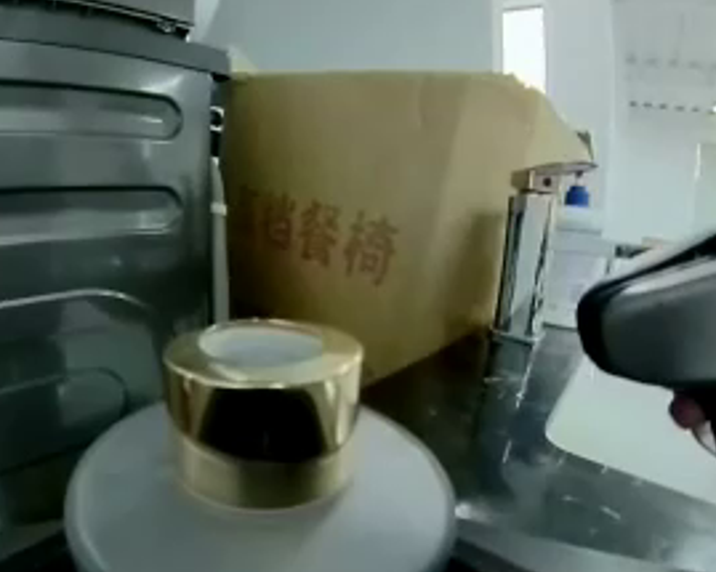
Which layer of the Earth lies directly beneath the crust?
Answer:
The mantle
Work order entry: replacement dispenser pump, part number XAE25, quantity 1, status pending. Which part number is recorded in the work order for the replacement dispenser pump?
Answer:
The recorded part number is XAE25.
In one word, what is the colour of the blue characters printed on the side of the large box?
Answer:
Red
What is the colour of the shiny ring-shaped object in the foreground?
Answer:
The shiny ring-shaped object is gold.
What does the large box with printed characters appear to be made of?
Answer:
Brown cardboard
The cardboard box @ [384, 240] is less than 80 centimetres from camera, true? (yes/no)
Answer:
Yes
